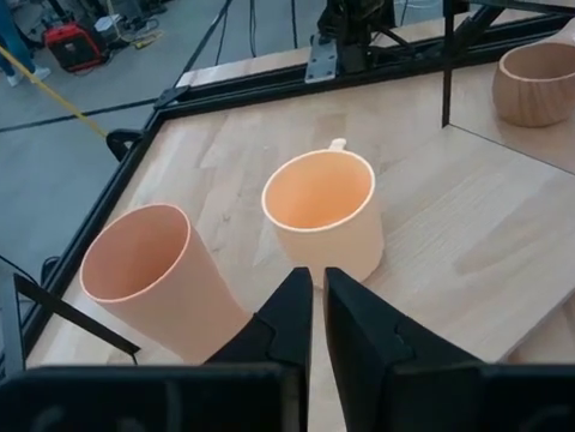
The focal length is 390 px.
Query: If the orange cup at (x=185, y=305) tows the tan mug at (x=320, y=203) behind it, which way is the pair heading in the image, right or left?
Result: left
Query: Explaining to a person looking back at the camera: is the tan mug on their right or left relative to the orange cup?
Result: left
